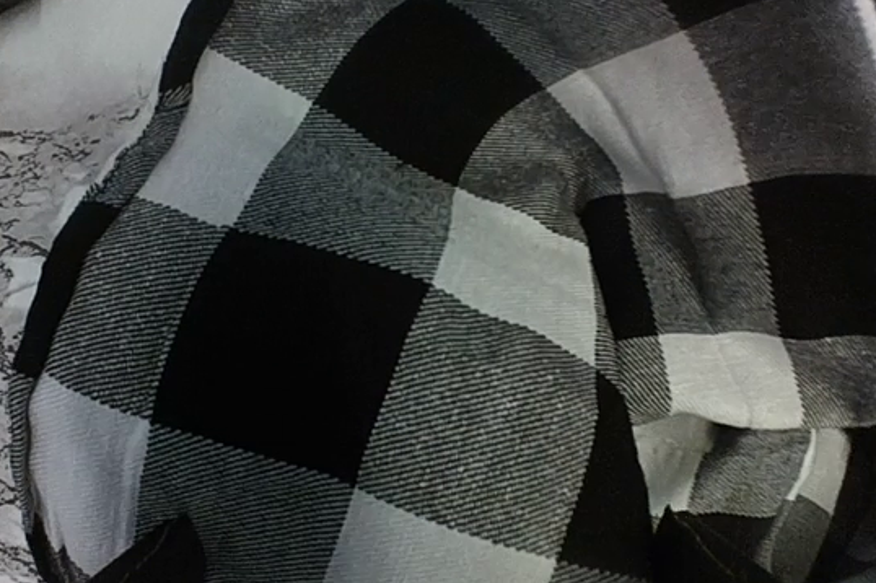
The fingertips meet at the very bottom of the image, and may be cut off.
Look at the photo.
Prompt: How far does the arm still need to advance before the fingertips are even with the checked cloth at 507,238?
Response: 4.8 cm

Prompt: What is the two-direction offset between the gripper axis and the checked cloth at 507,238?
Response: Right 1.7 cm, up 4.4 cm

